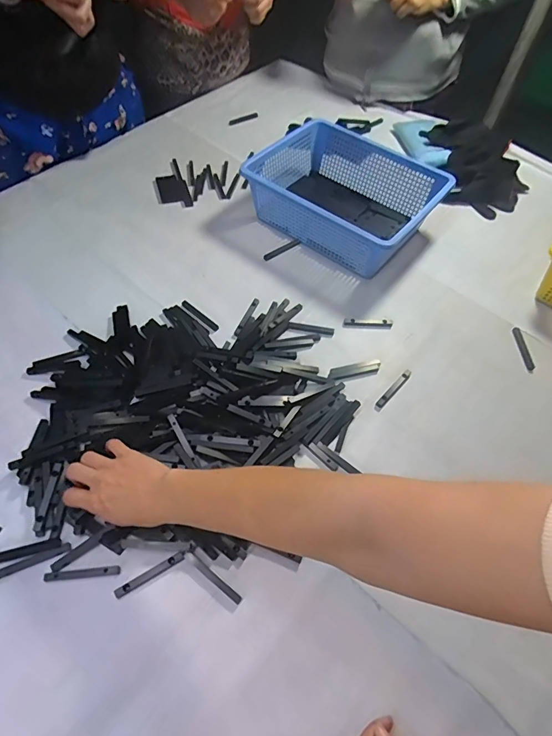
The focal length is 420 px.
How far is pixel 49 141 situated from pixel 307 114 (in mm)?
564

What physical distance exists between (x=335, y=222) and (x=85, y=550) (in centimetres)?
56.0

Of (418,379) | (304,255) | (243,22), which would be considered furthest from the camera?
(243,22)

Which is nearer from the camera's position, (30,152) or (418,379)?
(418,379)

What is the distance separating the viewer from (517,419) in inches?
23.02

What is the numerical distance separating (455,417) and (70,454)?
0.51 metres

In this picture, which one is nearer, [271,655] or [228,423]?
[271,655]

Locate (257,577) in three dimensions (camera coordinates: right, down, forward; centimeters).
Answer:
(-1.9, 22.7, 45.9)

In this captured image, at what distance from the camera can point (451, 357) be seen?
646mm

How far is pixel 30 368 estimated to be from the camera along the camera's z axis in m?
0.59

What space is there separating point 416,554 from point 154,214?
73.5cm

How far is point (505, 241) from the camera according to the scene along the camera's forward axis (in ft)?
2.88

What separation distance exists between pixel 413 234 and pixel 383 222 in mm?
59

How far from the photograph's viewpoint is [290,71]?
1.09m

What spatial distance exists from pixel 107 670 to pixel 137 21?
1.11 m

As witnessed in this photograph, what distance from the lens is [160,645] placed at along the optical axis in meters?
0.43

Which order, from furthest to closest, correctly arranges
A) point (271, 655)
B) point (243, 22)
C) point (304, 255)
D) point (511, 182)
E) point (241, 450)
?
point (243, 22) → point (511, 182) → point (304, 255) → point (241, 450) → point (271, 655)

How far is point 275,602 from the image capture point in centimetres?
44.9

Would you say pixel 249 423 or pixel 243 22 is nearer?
pixel 249 423

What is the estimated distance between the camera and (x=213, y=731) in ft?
1.30

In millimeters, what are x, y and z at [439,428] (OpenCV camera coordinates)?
(223, 83, 581)

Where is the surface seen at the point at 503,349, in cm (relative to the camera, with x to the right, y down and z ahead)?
(34.9, -2.8, 65.2)

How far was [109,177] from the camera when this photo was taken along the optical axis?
841 millimetres
